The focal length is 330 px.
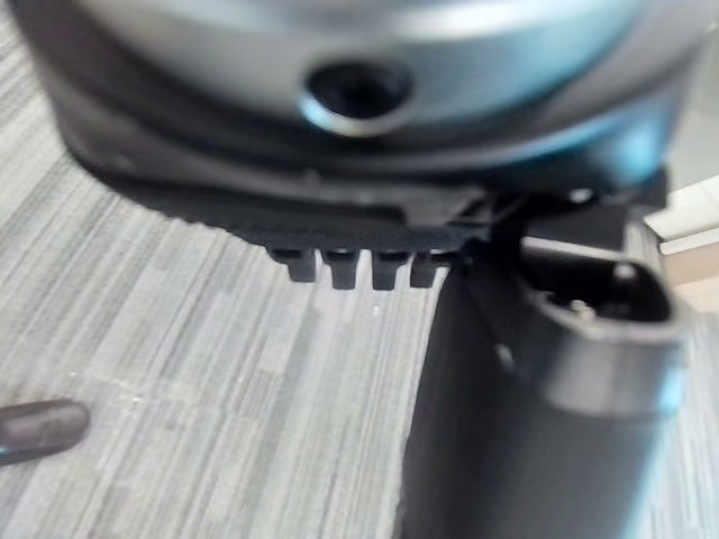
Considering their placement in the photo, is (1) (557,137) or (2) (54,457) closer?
(1) (557,137)

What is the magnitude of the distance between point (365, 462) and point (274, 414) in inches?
8.10

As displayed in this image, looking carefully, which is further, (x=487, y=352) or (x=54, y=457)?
(x=54, y=457)

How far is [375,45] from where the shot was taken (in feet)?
0.12

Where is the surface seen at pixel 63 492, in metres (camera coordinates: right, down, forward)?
(-0.406, 0.263, 0.427)

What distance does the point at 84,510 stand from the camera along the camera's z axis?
1.422 ft

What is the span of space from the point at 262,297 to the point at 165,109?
59.1 centimetres

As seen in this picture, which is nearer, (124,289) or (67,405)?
(67,405)

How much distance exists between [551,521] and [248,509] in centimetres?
61.4

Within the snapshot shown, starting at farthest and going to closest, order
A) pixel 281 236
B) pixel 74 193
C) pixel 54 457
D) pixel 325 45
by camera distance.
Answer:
pixel 74 193
pixel 54 457
pixel 281 236
pixel 325 45

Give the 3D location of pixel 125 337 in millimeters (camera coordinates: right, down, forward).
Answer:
(-368, 69, 493)

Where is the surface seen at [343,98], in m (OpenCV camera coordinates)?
(-0.004, -0.023, 0.040)

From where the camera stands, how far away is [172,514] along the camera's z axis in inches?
18.83

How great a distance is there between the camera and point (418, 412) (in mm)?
64

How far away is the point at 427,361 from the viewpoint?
6.2 centimetres

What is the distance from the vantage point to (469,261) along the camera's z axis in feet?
0.17

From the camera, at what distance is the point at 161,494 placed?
477 millimetres

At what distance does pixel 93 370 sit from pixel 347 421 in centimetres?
41.0

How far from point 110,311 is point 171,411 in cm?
17.4

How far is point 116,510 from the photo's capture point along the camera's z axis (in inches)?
17.71

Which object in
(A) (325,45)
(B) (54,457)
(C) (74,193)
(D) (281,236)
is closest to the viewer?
(A) (325,45)

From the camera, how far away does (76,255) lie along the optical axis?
485 mm

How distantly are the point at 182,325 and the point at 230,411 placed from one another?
0.16 m
